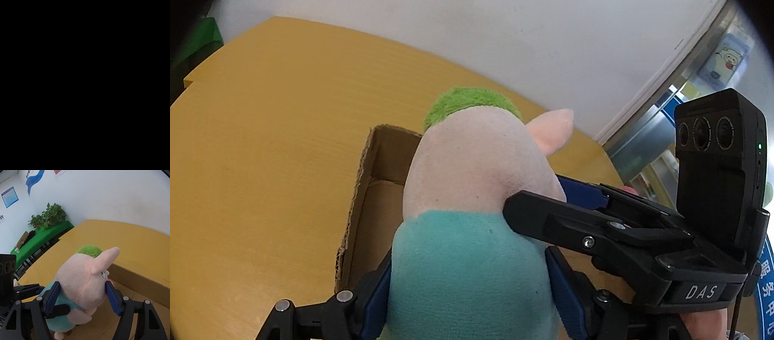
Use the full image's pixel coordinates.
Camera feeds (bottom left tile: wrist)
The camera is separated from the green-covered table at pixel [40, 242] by 35.9 in.
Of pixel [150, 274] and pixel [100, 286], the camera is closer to pixel [100, 286].
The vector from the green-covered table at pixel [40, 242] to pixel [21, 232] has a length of 57.4 in.
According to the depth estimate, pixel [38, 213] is 64.5 in from the camera.
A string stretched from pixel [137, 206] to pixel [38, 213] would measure 83.4 in.
